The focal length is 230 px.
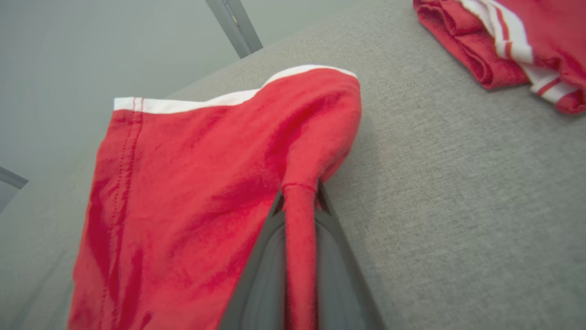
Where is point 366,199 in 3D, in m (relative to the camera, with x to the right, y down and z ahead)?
(0.044, 0.021, 0.133)

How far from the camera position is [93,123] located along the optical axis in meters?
0.726

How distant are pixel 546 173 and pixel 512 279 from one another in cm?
5.7

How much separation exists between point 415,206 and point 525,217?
0.048 metres

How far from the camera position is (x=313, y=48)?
0.265m

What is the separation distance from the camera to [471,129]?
0.440 ft

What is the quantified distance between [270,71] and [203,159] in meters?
0.177

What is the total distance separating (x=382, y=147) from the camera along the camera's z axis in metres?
0.149

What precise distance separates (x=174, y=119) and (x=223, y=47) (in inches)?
22.87

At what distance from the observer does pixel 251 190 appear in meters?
0.114

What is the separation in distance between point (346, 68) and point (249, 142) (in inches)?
5.63

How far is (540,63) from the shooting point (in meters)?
0.125

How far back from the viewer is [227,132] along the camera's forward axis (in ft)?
0.434

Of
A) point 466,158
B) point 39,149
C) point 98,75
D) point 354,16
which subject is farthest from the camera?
point 39,149

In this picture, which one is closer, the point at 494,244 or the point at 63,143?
the point at 494,244

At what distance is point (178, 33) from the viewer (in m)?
0.587

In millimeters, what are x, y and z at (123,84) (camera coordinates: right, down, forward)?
(-500, -234, 655)

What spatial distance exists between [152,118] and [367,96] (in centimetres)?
15.8

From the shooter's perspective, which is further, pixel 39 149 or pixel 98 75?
pixel 39 149

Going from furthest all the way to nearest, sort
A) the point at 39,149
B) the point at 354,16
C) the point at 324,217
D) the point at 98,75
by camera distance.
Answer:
the point at 39,149
the point at 98,75
the point at 354,16
the point at 324,217

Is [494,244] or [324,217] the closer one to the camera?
[324,217]

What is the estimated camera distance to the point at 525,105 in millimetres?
130

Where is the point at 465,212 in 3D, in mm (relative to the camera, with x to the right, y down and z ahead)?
(87, 25, 112)
